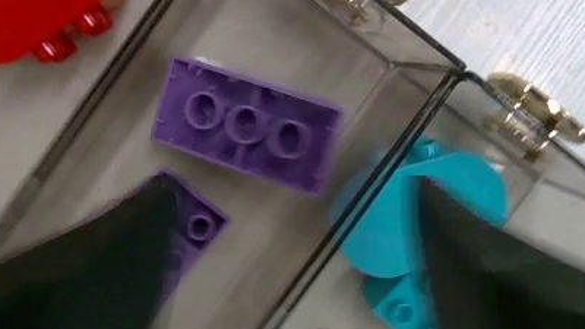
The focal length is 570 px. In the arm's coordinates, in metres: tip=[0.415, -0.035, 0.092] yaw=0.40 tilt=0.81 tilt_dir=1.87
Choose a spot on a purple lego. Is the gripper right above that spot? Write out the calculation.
Purple lego: at (255, 127)
Going straight down, the gripper lands at: (281, 160)
Gap right in the image ~ -0.009 m
Gap up in the image ~ 0.012 m
Image right, in the arm's axes = (cos(yaw), sin(yaw)) = (cos(0.40), sin(0.40)) = (0.921, 0.389)
Image up, in the arm's axes = (-sin(yaw), cos(yaw)) = (-0.389, 0.921)
Move = gap right * image right + gap up * image up = -0.009 * (0.921, 0.389) + 0.012 * (-0.389, 0.921) = (-0.013, 0.008) m
Goal = tip + move = (0.415, -0.035) + (-0.013, 0.008) = (0.402, -0.027) m
Distance to move = sqrt((-0.013)**2 + 0.008**2) = 0.015 m
Lined up (within 0.02 m)? 0.015 < 0.02, so yes
